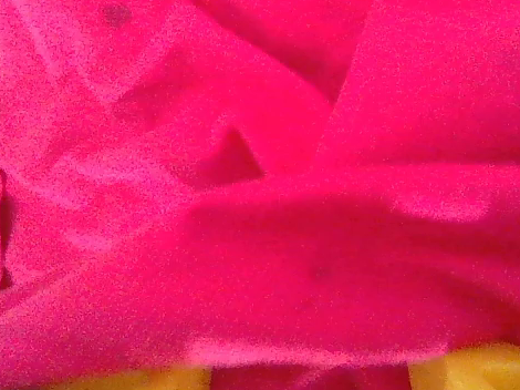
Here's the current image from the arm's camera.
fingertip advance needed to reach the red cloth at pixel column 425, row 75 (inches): 1.2
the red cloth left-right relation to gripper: right
